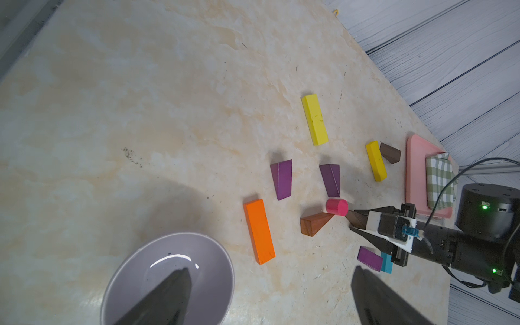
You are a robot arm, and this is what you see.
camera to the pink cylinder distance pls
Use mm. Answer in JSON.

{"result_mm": 341}

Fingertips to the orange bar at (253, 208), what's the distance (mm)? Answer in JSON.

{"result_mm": 181}

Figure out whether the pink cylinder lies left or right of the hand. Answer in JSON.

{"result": "right"}

